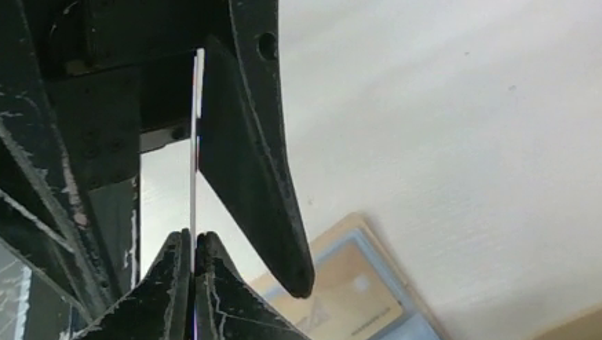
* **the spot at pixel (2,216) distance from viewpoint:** 0.19 m
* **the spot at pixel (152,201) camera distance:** 0.47 m
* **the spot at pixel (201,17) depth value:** 0.20 m
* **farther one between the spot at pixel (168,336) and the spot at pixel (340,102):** the spot at pixel (340,102)
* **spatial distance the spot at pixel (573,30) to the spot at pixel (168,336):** 0.36 m
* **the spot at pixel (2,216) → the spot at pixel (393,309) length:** 0.21 m
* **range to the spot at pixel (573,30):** 0.38 m
